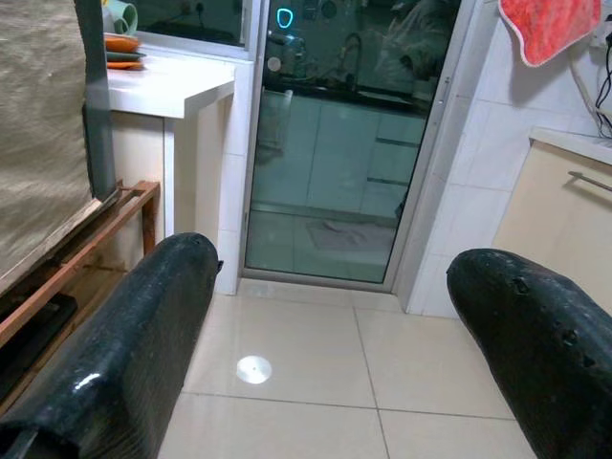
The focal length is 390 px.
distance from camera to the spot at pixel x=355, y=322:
50.6 inches.
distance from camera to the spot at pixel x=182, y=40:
41.0 inches.
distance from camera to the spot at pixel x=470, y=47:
40.0 inches.
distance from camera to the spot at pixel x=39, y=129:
14.1 inches.
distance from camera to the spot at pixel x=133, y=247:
25.2 inches.
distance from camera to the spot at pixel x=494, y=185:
43.1 inches.
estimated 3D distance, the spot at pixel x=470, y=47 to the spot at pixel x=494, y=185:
15.1 inches.
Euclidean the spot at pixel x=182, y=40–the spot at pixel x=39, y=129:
31.6 inches.
